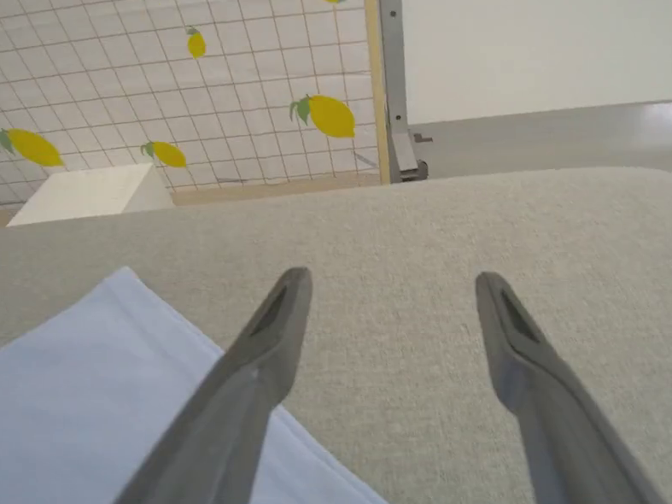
Operator: distance from camera to the lemon-patterned grid panel near (x=86, y=65)? (in cm)
Robot: 75.8 centimeters
Operator: Does point (x=272, y=40) lie beyond 200 centimeters of the camera? Yes or no?
Robot: No
Operator: In this picture, how far from the camera is point (x=18, y=290)? (in cm)
Robot: 30.9 centimeters
